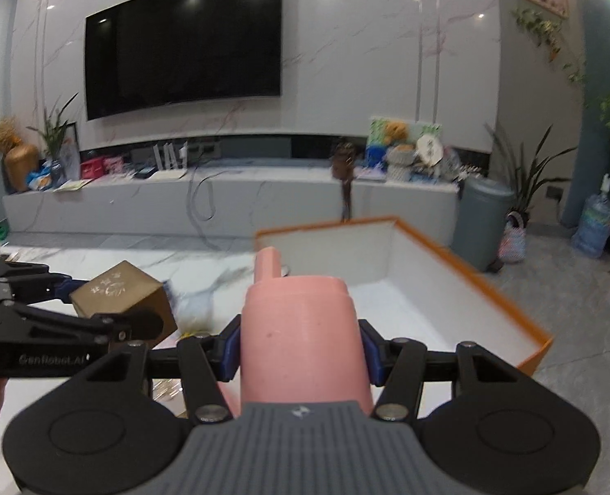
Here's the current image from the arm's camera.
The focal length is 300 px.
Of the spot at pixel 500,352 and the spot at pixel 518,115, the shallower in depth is the spot at pixel 500,352.
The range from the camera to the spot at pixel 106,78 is 1.27 m.
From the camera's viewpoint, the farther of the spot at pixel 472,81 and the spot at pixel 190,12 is the spot at pixel 472,81.
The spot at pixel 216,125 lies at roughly 1.52 m from the camera.
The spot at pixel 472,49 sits 1.23 m from the camera.
